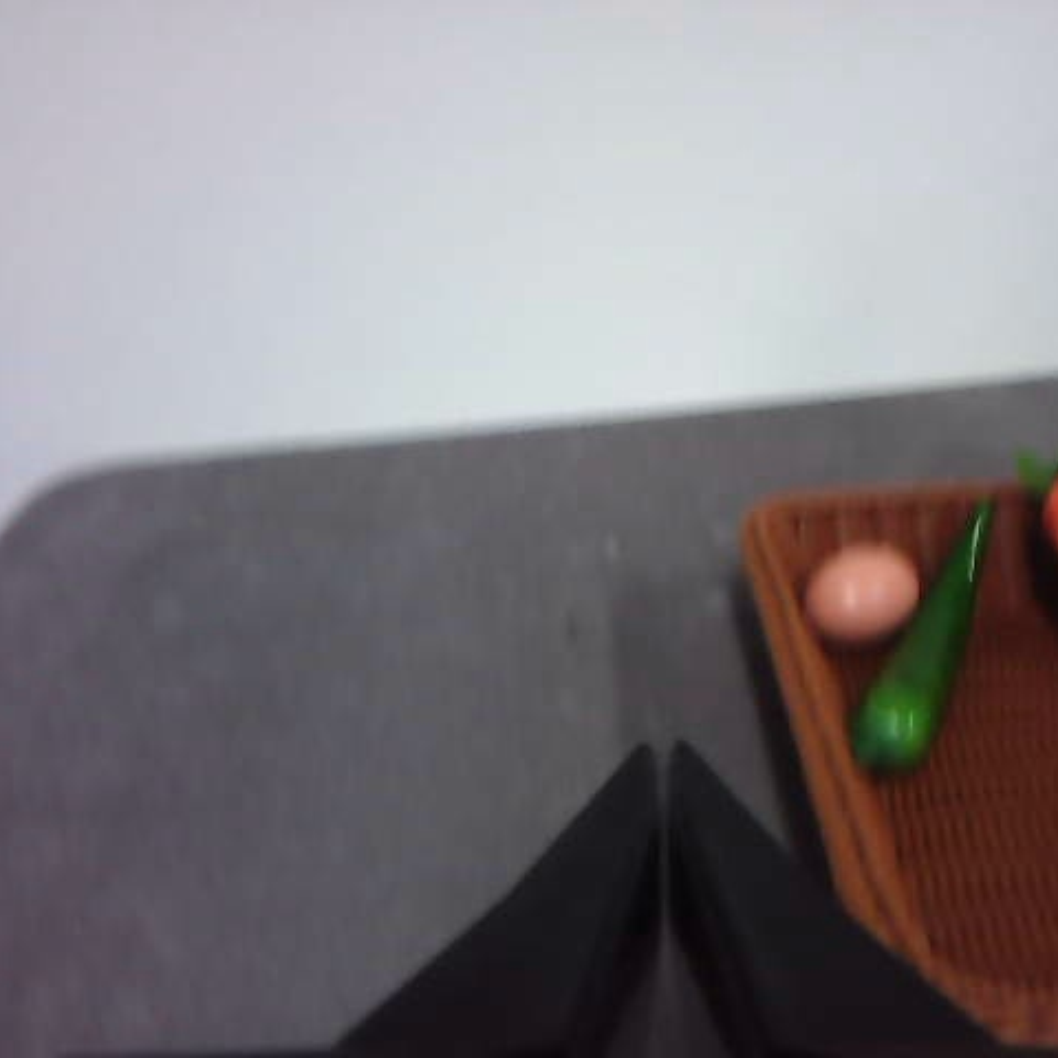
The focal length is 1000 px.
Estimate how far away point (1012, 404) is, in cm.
75.0
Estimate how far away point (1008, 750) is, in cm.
40.3
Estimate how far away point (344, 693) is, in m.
0.474
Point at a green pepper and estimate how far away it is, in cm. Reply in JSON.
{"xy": [895, 726], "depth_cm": 37.4}
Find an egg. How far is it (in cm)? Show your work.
Position in the image: (860, 596)
Edges: (862, 545), (862, 642)
Span in pixels = 642 - 545 = 97 px
Real span ≈ 4.6 cm
Distance from the camera = focal length × real span / span in pixels = 1000 × 4.6 / 97 = 47.4 cm
